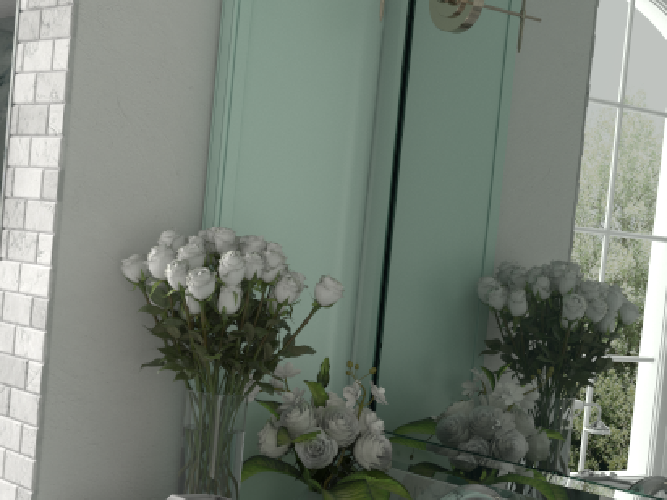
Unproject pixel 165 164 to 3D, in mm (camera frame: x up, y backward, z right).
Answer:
(184, -3103, -362)

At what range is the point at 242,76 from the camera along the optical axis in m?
3.14

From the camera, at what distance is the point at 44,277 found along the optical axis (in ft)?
9.70

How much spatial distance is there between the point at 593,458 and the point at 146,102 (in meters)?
1.19

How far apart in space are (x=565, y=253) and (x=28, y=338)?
1.13 meters

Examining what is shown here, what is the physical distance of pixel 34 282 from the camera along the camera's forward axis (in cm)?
299

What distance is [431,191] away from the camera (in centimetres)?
324

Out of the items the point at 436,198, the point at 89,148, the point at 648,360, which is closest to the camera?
the point at 648,360

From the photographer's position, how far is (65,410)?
298cm

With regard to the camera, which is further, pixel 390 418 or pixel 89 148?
pixel 390 418

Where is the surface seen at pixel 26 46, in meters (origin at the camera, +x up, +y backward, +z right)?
(0.43, -3.08, -0.65)

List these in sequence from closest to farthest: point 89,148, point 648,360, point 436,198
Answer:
point 648,360 < point 89,148 < point 436,198

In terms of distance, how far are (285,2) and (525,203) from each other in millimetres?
703

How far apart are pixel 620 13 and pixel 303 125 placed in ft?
2.52

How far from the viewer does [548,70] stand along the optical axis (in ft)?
9.84

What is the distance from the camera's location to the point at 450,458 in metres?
3.11

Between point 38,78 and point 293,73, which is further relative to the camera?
point 293,73

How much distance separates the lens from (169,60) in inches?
122

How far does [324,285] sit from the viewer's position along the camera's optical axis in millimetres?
2886

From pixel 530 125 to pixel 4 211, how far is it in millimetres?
1144

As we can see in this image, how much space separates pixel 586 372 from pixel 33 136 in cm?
125

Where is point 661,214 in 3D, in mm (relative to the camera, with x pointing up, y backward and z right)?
(67, -2747, 623)

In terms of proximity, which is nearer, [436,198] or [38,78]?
[38,78]
